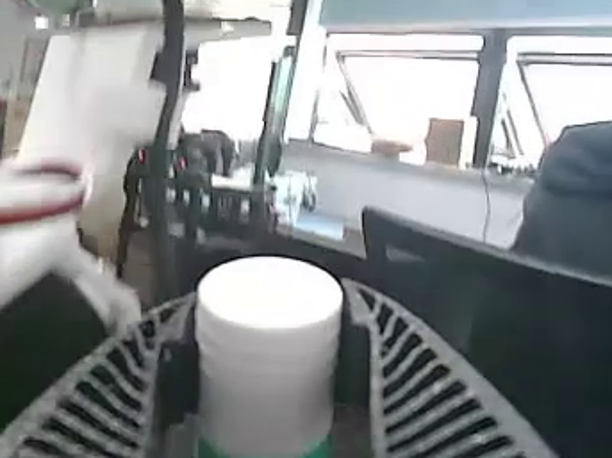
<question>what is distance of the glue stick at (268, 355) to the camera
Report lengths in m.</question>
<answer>Roughly 0.118 meters.</answer>
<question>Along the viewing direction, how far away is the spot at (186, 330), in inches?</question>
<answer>Its depth is about 4.8 inches.</answer>
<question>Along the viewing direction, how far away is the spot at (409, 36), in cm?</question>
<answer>It's about 308.7 centimeters away.</answer>
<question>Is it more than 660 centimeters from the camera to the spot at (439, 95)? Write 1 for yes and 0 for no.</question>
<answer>0</answer>
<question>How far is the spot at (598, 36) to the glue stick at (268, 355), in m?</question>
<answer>About 2.689 meters.</answer>
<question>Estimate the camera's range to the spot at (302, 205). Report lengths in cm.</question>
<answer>Approximately 262.9 centimeters.</answer>
